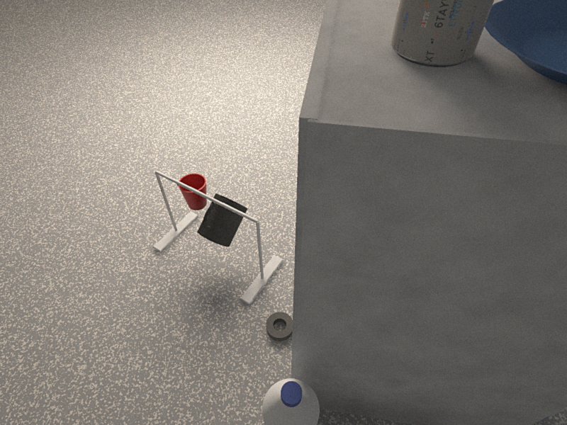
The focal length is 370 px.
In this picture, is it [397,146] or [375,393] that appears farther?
[375,393]

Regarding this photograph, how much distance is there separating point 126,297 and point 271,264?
0.382m

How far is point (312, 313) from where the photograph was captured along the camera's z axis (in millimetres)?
485

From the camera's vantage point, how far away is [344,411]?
77.9 centimetres

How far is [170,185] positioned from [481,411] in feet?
3.376

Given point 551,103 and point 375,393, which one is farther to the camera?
point 375,393

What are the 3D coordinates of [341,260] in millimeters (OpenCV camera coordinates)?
(60, 50, 389)

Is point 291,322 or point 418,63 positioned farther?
point 291,322

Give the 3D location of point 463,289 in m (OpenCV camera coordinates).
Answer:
(0.189, 0.080, 0.392)

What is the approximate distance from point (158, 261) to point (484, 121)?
3.069 feet

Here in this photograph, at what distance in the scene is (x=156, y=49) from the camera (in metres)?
1.914

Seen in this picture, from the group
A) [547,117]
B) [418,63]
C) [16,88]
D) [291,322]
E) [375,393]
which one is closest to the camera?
[547,117]

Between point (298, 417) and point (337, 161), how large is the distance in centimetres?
41.1

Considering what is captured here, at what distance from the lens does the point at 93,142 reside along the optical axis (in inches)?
55.03

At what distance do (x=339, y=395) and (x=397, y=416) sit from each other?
14.2 cm

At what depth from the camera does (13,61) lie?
1828mm

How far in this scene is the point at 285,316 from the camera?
0.906 meters

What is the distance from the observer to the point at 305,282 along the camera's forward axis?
1.420ft

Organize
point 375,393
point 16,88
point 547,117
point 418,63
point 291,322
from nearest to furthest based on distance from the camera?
point 547,117, point 418,63, point 375,393, point 291,322, point 16,88

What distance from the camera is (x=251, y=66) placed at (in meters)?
1.789

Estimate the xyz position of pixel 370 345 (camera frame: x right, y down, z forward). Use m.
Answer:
(0.122, 0.187, 0.527)

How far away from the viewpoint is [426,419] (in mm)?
730

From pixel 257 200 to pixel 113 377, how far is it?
24.31 inches
